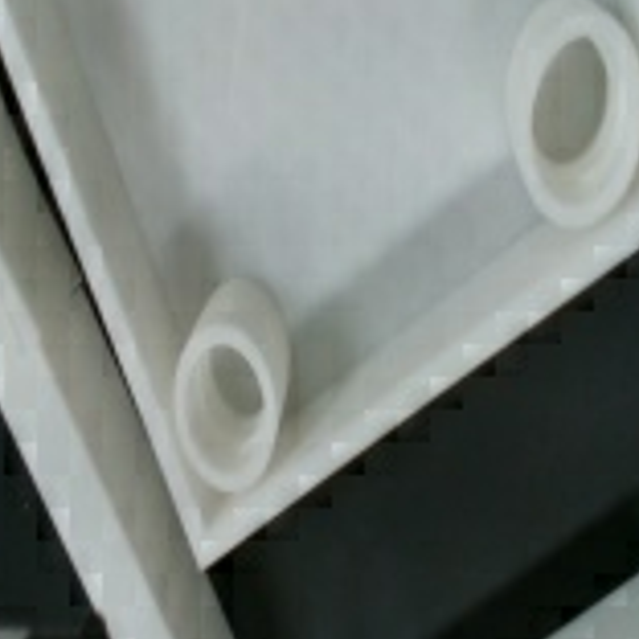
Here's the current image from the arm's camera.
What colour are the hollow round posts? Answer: White or off-white
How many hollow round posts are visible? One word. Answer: Two
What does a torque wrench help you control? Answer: How tightly a bolt is turned
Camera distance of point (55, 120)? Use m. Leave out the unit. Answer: 0.193
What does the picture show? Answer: A blurry close-up of a pale, raised-edge panel or tray with two hollow cylindrical pieces on it, against a dark background.
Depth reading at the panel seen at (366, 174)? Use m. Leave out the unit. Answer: 0.207
